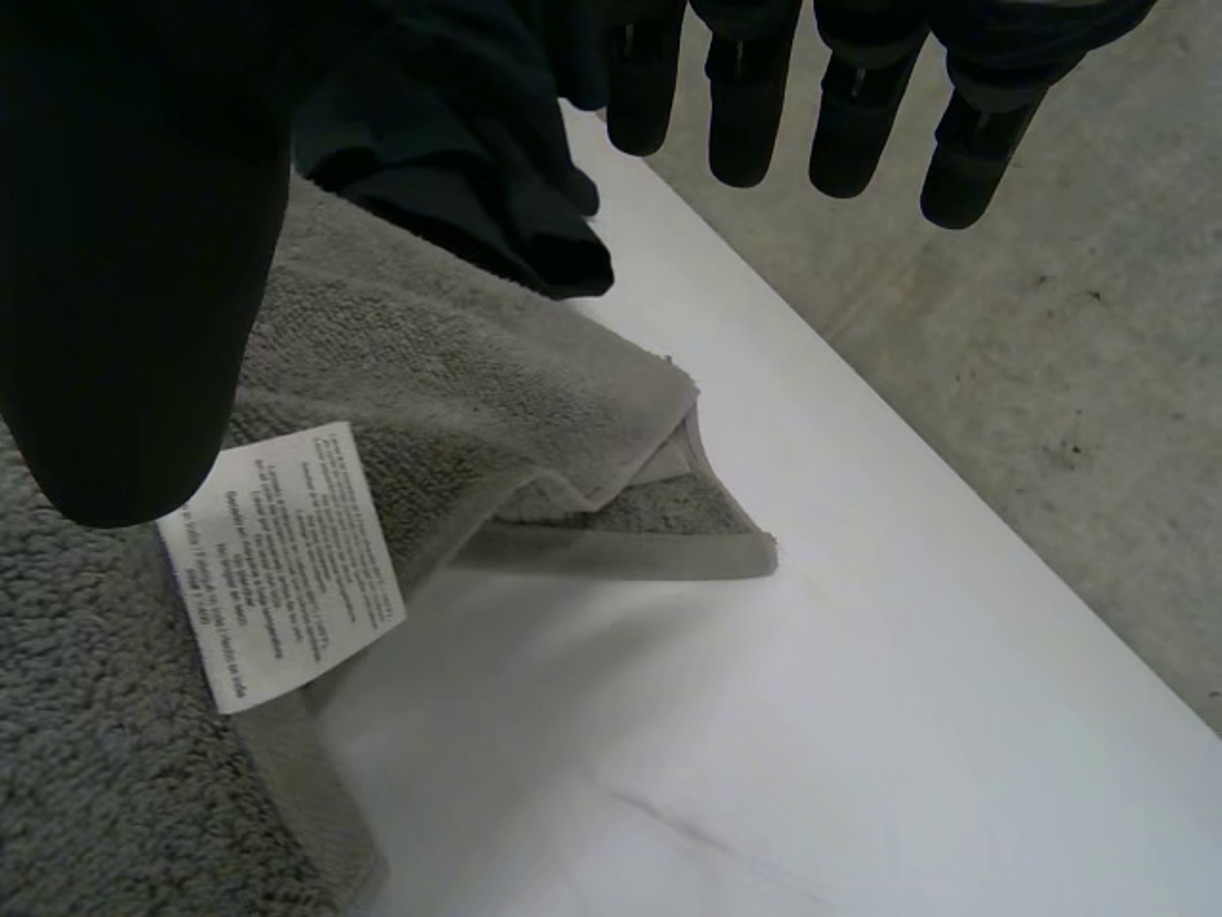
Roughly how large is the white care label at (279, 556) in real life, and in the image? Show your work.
Real span ~ 4.5 cm
Endpoints: (244, 448), (318, 675)
Span in pixels = sqrt((318 - 244)**2 + (675 - 448)**2) = 239 px
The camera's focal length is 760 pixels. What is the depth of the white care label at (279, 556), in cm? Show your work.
Depth = focal length * real span / span in pixels = 760 * 4.5 / 239 = 14.3 cm
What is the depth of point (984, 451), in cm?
62.7
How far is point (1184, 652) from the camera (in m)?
0.55
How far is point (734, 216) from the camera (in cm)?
75.3
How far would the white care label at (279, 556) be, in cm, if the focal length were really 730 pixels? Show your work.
Depth = focal length * real span / span in pixels = 730 * 4.5 / 239 = 13.7 cm
